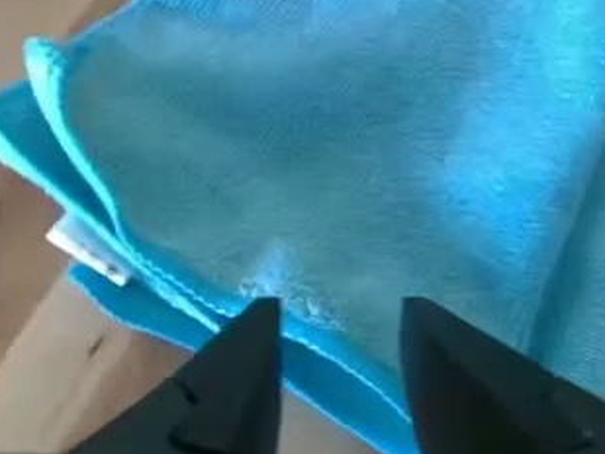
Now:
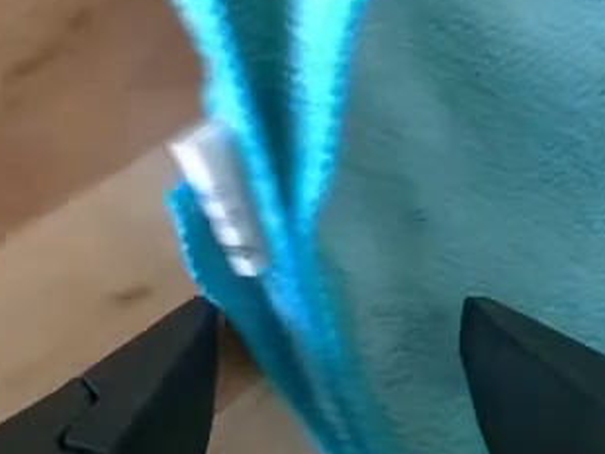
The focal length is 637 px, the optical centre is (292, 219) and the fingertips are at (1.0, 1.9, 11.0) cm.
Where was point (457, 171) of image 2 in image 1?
[248, 165]
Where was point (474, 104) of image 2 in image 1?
[243, 123]
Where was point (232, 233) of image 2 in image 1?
[100, 264]
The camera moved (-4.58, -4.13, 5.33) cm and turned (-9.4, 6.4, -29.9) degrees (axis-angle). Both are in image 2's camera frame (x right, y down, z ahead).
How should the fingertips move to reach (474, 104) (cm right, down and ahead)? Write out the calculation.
Match in image 1: (243, 123)
Lens distortion: small
Without the rotation = (243, 123) rotated by (9.4, -6.4, 29.9) degrees = (255, -16)
Parallax in x = 255 - 474 = -219 px
Pixels from centre = 255 - 292 = -37 px
Depth = (focal length * move right - pixels from centre * move ahead) / parallax = (637 * (-4.58) - (-37) * 5.33) / (-219) = (-2917.46 - (-197.21)) / (-219) = -2720.25 / (-219) = 12.4 cm
Right of the camera = (x - centre x) * depth / focal length = (474 - 292) * 12.4 / 637 = 3.5 cm
Down from the camera = (y - centre y) * depth / focal length = (104 - 219) * 12.4 / 637 = -2.2 cm
Offset = (right, down, depth) - fingertips = (3.5, -2.2, 12.4) - (1.0, 1.9, 11.0) = (2.5, -4.1, 1.4) cm
Between the fingers? no
